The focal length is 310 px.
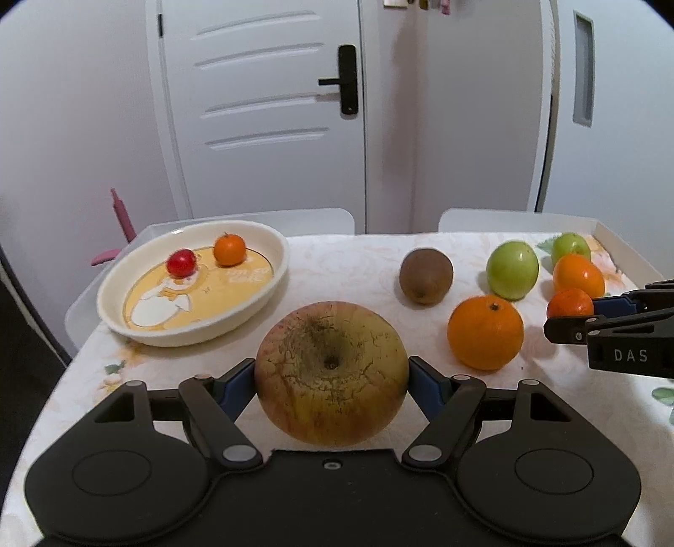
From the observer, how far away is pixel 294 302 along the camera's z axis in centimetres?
28.3

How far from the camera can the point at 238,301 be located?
0.909 feet

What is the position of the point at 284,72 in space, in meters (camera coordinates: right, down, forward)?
(-0.179, -0.795, 0.928)

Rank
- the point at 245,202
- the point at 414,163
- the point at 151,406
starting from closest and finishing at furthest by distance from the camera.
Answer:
1. the point at 151,406
2. the point at 414,163
3. the point at 245,202

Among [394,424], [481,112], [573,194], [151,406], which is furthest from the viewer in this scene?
[481,112]

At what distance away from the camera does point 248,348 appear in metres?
0.238

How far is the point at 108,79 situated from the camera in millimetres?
637

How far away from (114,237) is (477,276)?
101.5 centimetres

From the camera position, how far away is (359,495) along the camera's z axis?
4.9cm

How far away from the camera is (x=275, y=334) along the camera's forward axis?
0.441 feet

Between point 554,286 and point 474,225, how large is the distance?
0.139 m

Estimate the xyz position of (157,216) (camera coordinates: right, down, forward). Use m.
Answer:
(-0.702, -0.300, 1.088)

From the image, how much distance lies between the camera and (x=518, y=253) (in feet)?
0.815

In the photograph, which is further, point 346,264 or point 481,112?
point 481,112

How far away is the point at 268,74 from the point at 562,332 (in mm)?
1190

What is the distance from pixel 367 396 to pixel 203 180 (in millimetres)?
1296

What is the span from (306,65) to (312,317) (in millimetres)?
1137

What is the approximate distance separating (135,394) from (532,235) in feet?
1.474

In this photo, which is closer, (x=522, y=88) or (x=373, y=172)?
(x=522, y=88)

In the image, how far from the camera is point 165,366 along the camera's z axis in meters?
0.221

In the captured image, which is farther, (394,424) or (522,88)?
(522,88)

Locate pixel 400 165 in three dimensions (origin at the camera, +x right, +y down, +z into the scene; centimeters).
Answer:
(26.0, -49.5, 114.4)

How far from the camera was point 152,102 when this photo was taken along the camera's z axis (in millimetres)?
923
